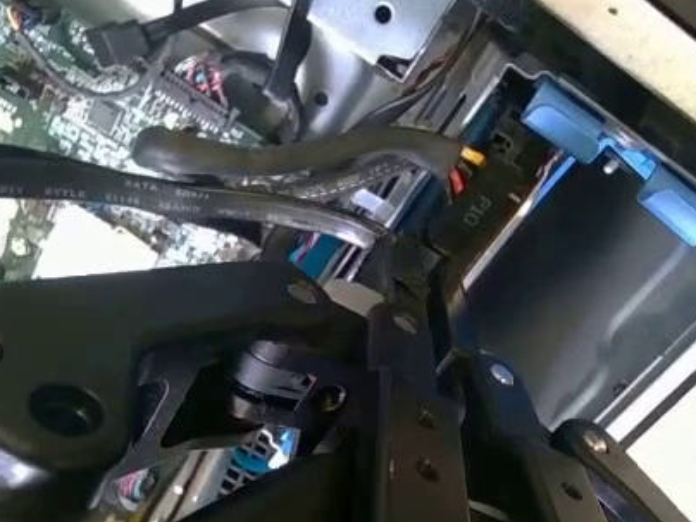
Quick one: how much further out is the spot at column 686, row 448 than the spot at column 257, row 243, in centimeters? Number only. 4.9
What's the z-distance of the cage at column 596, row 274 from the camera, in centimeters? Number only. 20.9
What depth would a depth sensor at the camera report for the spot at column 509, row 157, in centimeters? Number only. 14.3
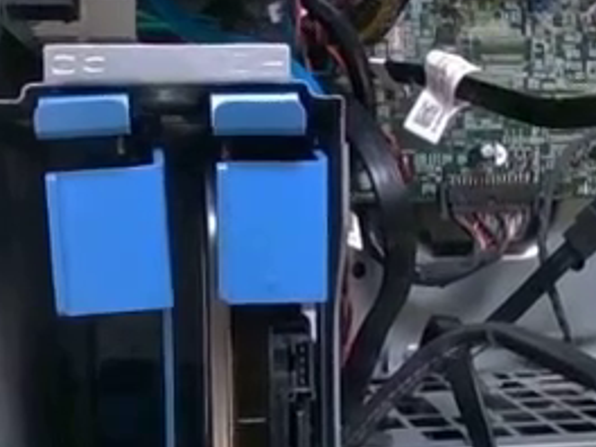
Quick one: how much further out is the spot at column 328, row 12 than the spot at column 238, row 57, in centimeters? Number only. 5.7
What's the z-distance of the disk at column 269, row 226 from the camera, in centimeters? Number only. 16.3
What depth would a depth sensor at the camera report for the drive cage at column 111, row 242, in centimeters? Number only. 15.8
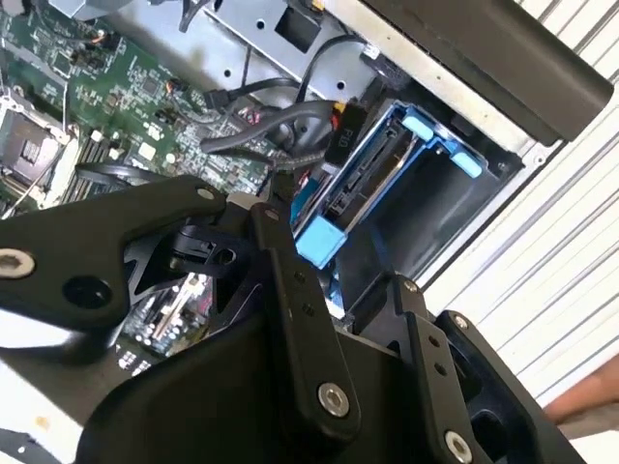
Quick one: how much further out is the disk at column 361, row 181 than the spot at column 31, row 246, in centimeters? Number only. 14.5
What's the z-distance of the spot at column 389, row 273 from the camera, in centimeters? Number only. 12.5
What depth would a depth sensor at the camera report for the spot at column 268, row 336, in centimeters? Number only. 7.8
